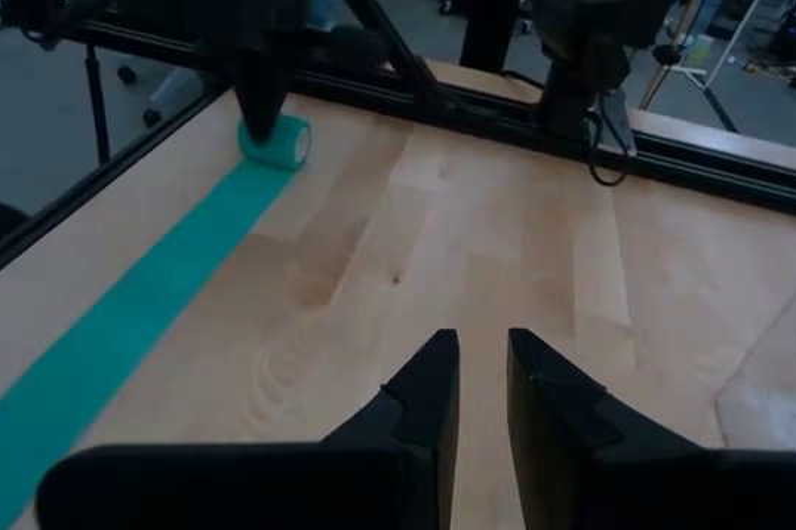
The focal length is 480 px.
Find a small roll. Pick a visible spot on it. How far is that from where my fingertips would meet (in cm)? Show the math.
Where the fingertips would meet: pixel (476, 349), depth ≈ 10.9 cm
Small roll: pixel (279, 144), depth ≈ 41.6 cm
Forward = object depth - fingertip depth = 41.6 - 10.9 = 30.7 cm
Right of the fingertips ≈ -14.0 cm
Down from the fingertips ≈ -12.5 cm
Distance = √(forward² + right² + down²) = √(30.7² + (-14.0)² + (-12.5)²) = 36.0 cm
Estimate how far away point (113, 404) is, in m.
0.26
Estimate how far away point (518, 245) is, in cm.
40.7
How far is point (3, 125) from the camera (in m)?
1.62
